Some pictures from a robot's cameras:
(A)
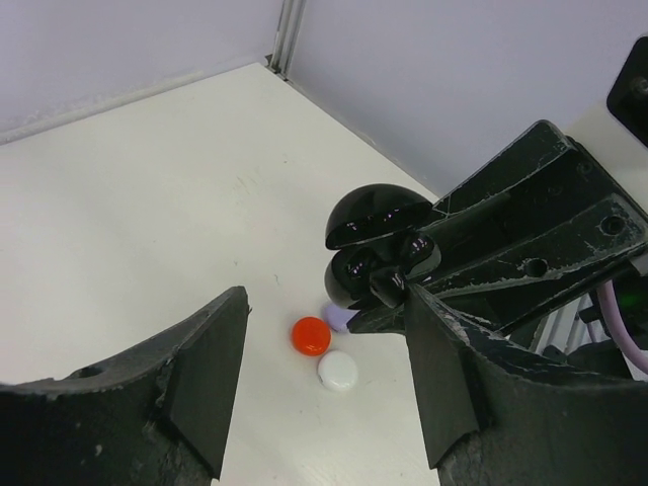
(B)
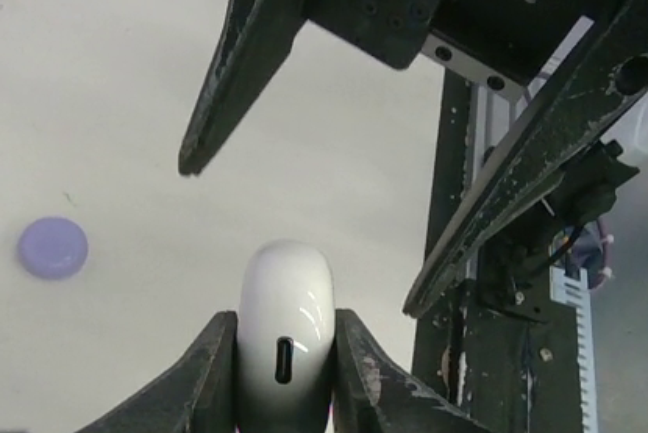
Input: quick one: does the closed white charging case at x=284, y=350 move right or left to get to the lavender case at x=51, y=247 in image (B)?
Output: left
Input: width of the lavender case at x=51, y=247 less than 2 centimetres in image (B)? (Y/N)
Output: N
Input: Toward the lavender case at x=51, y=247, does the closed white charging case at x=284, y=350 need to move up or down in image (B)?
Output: up
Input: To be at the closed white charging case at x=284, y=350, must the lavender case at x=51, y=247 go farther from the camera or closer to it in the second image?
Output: closer
